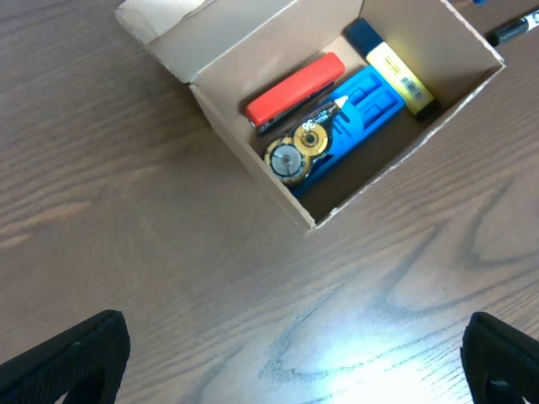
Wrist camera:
Looking at a transparency of this image from its reverse side, is the blue pack at (375, 102) to the left or right?
Left.
Moving sideways, through which edge could the yellow marker at (365, 39) leave the frame only after the longer trip: right or left?
Left.
